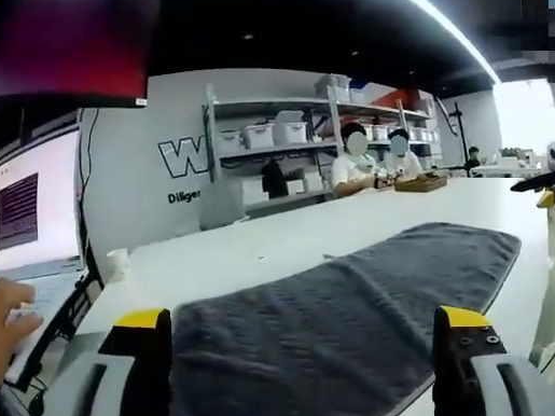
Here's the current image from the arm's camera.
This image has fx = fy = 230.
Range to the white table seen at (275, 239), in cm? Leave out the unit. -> 73.4
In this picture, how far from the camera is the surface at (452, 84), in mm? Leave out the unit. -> 3334
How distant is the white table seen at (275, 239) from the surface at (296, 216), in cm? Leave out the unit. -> 37.3
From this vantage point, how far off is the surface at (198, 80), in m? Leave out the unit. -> 2.542
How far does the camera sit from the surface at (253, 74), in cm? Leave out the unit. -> 278.9
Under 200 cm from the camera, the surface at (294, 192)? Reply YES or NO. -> NO
